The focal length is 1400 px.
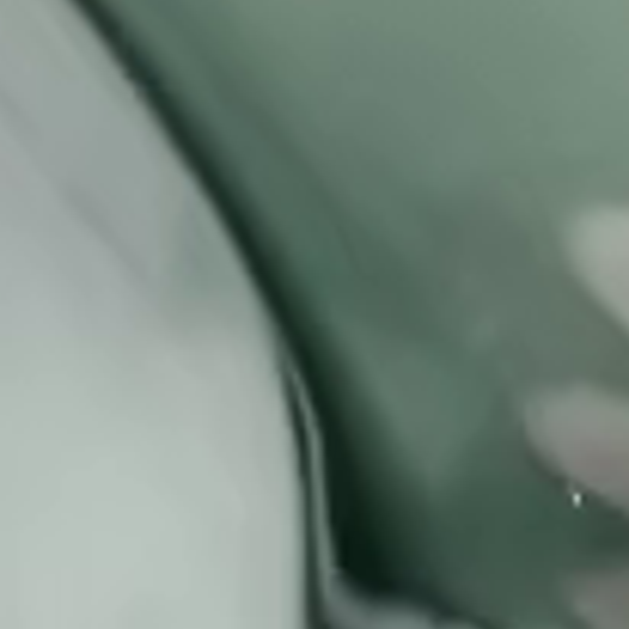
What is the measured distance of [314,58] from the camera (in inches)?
5.25

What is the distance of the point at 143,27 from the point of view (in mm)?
140

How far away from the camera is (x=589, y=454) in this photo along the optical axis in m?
0.149

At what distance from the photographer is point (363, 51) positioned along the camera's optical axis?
13.1 cm

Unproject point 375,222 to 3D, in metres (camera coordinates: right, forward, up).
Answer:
(0.006, 0.142, 0.009)

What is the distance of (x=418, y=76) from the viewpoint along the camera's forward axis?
0.130 m

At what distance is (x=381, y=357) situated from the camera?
0.153 metres

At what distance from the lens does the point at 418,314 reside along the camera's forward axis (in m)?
0.148

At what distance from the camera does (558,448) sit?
5.93 inches

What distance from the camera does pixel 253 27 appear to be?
0.134 metres
